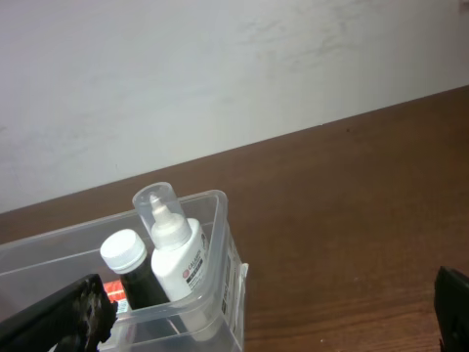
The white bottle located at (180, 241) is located 0.157 m from the end effector's fingertips.
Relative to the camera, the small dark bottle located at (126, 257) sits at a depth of 0.246 m.
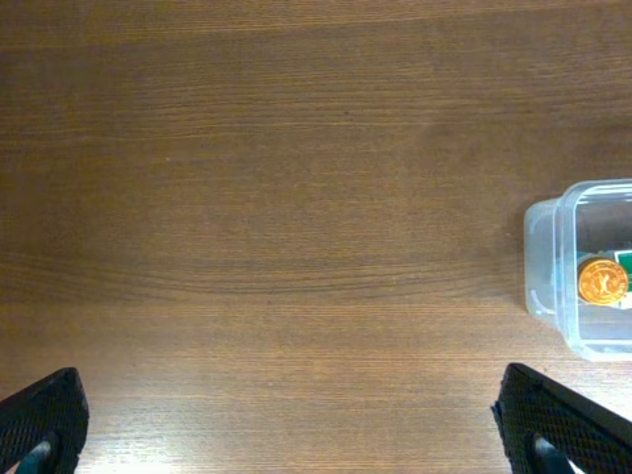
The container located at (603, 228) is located 0.427 m from the end effector's fingertips.
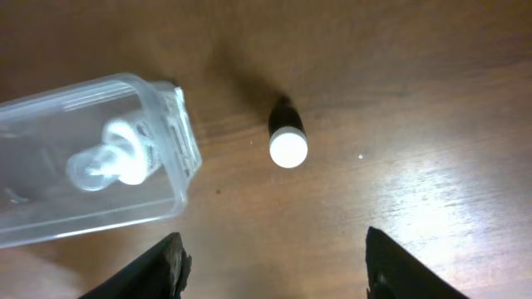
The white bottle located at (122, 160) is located 0.171 m from the end effector's fingertips.
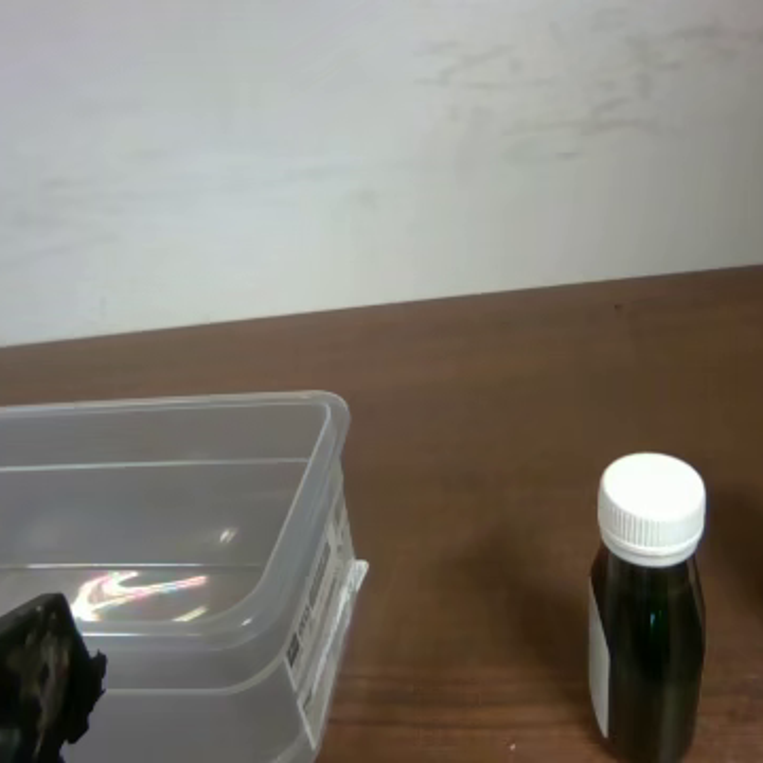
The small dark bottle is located 0.135 m from the end effector's fingertips.
